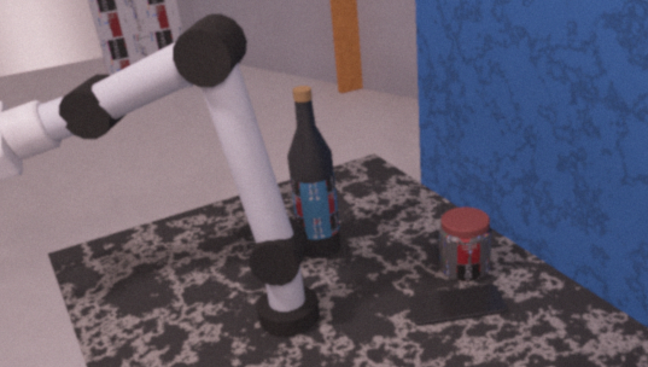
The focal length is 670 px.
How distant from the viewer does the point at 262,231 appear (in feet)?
3.098

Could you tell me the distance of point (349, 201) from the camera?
1.370m

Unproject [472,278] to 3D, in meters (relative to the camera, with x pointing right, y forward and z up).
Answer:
(0.244, 1.071, -0.156)

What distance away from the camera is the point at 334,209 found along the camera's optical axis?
45.94 inches

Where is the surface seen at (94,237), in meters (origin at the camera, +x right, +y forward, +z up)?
(-0.896, 2.725, -0.215)

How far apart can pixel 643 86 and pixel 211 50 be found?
64.4 cm

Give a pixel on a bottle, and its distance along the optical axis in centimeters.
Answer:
(313, 180), 112.0 centimeters

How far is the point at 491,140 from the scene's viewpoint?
1369 mm

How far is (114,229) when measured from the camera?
9.064 feet

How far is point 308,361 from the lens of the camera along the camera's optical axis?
0.951 meters

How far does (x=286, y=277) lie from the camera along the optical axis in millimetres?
961

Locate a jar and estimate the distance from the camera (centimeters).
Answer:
[465,244], 104.3 centimeters

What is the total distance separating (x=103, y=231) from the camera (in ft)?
9.064
